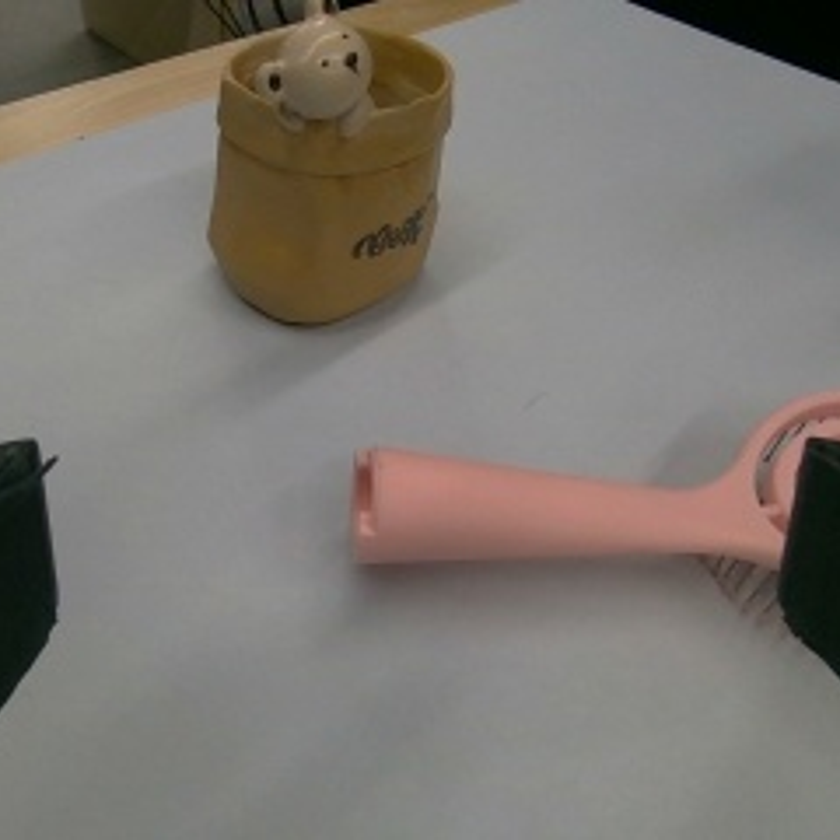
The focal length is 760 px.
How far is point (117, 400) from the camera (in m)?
0.248
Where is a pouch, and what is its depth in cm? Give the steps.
Pixel: (327, 176)
Endpoints: (217, 148), (435, 182)
Apparent span = √((435 − 217)² + (182 − 148)²) = 221 px
Physical span ≈ 7.4 cm
Depth = focal length × physical span ÷ apparent span = 760 × 7.4 ÷ 221 = 25.4 cm
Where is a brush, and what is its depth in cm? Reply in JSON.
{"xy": [537, 512], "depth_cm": 19.3}
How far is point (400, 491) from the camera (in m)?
0.186
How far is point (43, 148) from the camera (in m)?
0.353
